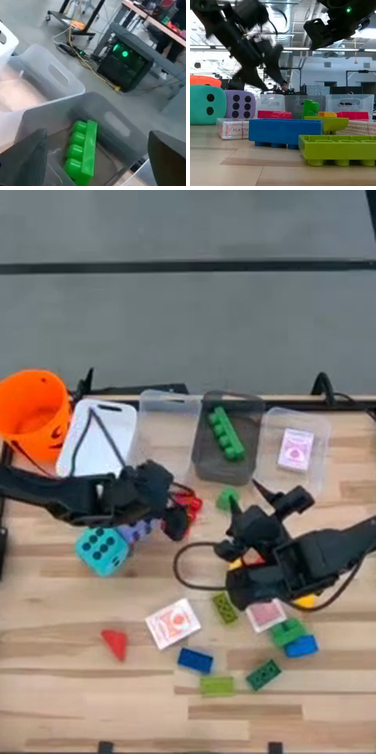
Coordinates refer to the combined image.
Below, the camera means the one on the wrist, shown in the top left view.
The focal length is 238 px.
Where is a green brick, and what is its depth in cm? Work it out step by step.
Position in the image: (80, 151)
Endpoints: (65, 153), (94, 154)
Size in pixels = sqrt((94 - 65)^2 + (154 - 153)^2) = 29 px
Real size: about 4.4 cm
Distance from the camera = focal length * real size / size in pixels = 238 * 4.4 / 29 = 36.1 cm
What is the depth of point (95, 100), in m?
0.43
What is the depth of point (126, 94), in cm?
289.6
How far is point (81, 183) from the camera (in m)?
0.34
